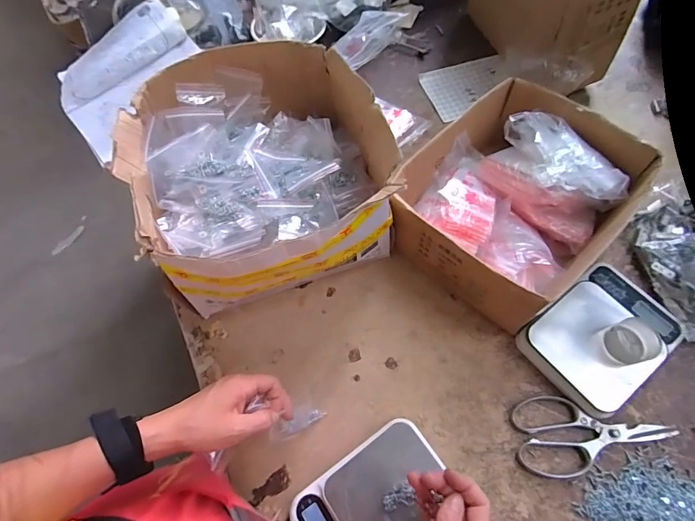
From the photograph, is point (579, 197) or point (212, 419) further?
point (579, 197)

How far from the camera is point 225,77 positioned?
1.910ft

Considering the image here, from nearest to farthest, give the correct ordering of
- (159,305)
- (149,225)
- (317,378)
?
(149,225) → (317,378) → (159,305)

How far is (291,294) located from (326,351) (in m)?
0.11

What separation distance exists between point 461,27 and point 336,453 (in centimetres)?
92.6

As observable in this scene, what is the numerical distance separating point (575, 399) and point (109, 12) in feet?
4.37

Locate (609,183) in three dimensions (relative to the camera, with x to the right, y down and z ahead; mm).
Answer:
(376, -111, 565)

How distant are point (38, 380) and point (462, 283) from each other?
2.04 meters

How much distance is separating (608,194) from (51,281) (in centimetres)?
228.4

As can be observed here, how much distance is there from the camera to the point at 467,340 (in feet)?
1.91

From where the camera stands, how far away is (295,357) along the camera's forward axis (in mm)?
590

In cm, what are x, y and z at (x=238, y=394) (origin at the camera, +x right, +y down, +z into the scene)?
(-11.8, 14.4, 42.6)

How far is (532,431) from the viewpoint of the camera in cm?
52.0

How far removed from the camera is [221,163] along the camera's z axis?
553 millimetres

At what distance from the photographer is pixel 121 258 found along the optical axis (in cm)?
197.0

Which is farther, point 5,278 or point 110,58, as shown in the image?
point 5,278

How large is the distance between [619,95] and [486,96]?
1.226 feet

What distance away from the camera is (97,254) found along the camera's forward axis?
1977 mm

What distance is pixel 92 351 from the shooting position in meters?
1.84

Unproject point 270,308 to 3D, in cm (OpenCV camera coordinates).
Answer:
(-12.1, 7.5, 62.3)

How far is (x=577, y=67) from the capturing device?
2.205 feet

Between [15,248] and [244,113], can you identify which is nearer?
[244,113]

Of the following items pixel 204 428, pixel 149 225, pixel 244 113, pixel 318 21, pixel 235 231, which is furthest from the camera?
pixel 318 21
